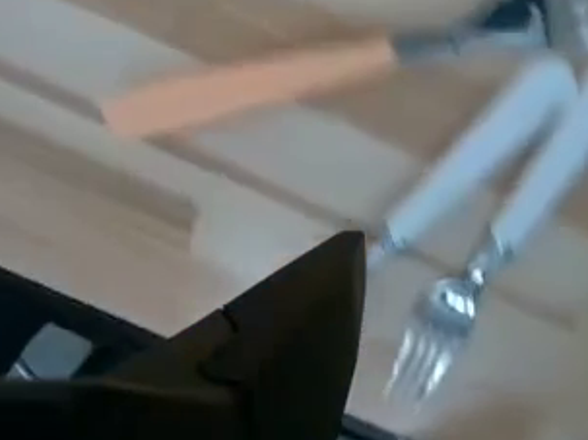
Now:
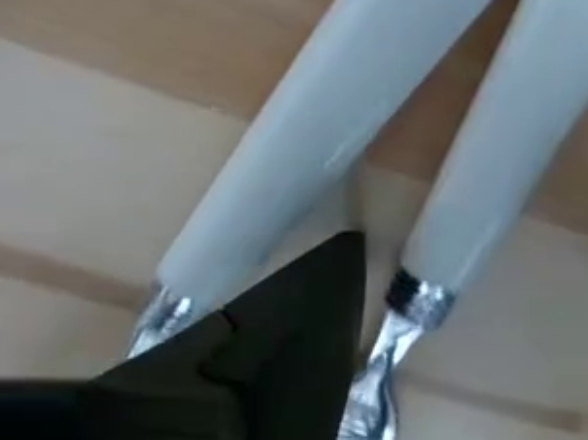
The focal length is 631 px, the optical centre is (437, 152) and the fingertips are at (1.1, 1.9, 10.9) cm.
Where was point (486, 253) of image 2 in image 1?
[529, 233]
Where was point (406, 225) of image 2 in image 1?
[492, 215]
